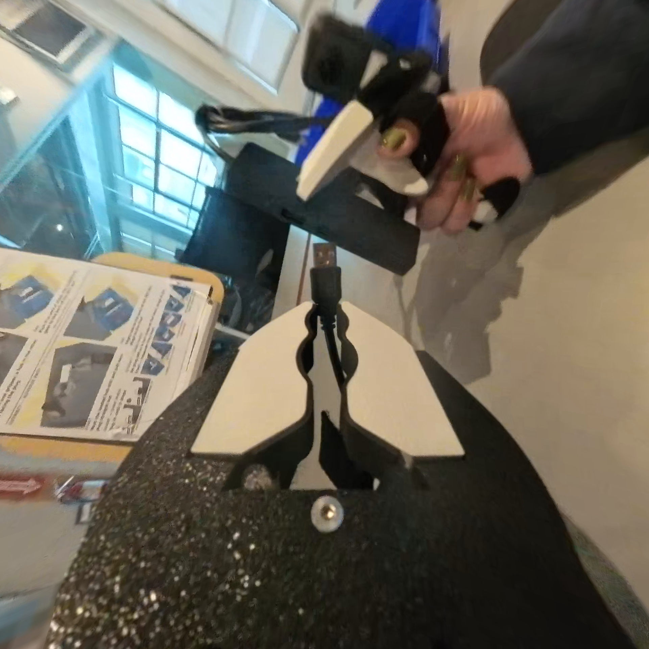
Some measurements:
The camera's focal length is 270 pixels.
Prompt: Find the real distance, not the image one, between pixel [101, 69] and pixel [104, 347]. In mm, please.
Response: Roughly 4127 millimeters.

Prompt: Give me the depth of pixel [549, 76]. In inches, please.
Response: 6.0 inches or so.

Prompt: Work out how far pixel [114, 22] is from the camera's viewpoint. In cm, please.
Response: I'd say 291.5 centimeters.

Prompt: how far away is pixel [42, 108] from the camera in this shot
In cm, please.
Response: The camera is 240.4 centimeters from pixel [42, 108].

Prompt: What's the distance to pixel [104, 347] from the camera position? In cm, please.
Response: The camera is 43.3 centimeters from pixel [104, 347].

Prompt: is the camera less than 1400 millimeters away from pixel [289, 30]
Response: no

